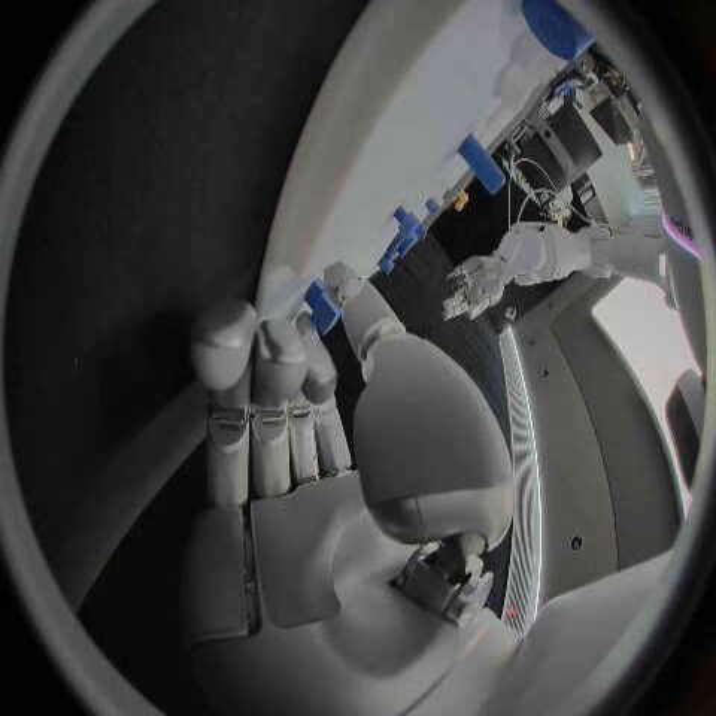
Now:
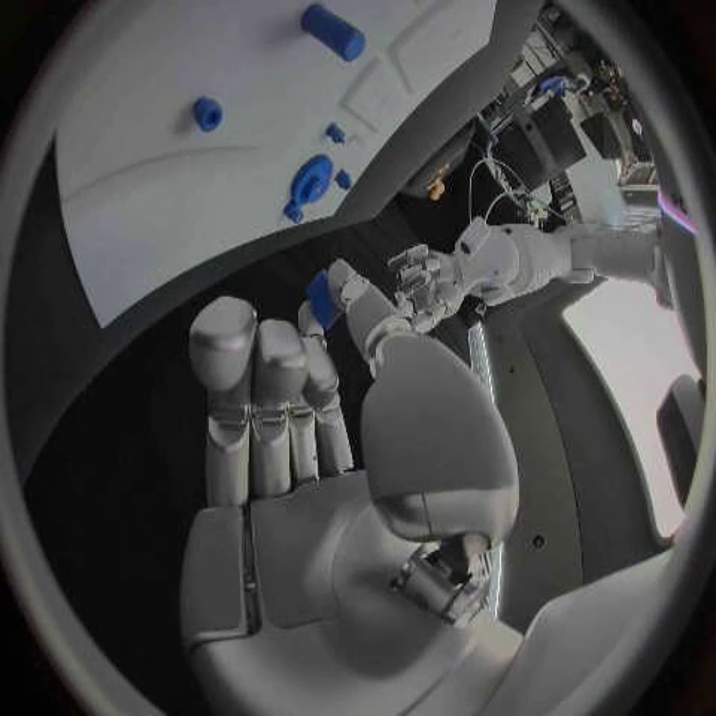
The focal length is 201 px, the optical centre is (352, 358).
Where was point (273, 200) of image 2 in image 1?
[377, 256]
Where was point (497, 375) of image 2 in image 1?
[530, 378]
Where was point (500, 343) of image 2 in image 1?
[532, 346]
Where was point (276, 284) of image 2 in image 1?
hidden
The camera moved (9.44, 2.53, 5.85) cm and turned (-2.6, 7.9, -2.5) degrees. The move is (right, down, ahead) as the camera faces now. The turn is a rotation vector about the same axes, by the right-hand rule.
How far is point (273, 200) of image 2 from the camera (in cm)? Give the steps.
Same point in image 1: (377, 256)
Lens distortion: too large to triangulate
Depth ≈ 19.4 cm
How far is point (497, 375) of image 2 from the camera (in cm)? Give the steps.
Same point in image 1: (530, 378)
Lens distortion: too large to triangulate
Depth ≈ 193.4 cm
